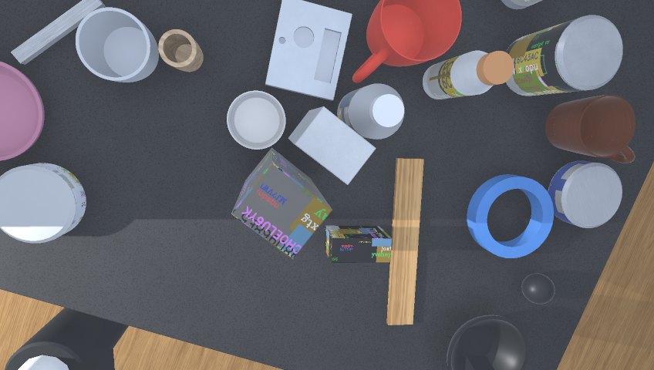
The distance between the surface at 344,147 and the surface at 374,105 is 5 cm.
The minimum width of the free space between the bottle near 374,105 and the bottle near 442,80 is 6 cm.
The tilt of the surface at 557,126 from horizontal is 84 degrees.
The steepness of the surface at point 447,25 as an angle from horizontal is 88 degrees.
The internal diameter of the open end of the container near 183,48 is 3 cm.
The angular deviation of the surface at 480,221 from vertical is 88 degrees.
